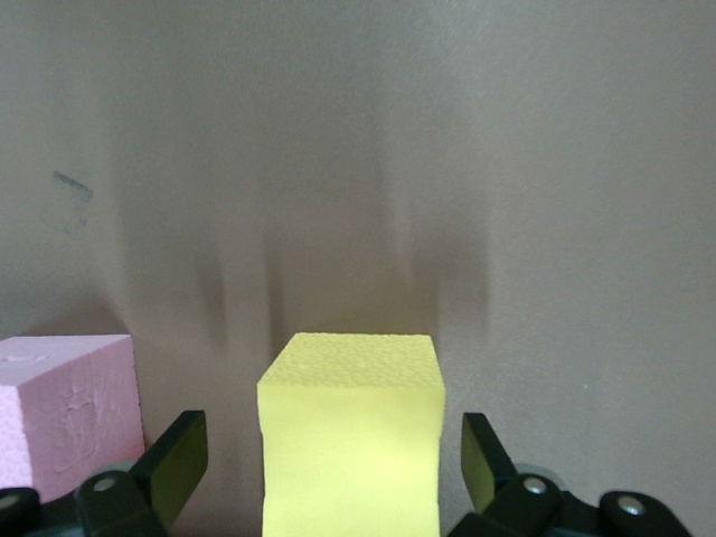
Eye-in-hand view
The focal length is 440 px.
Sweeping the pink block at column 71, row 418 closer to the yellow block at column 351, row 403: fingers go on which side of the pink block at column 71, row 418, left or right, in the camera view?
=> left
Does the left side of the frame lie nearer to the pink block at column 71, row 418 than the right side does?
=> yes
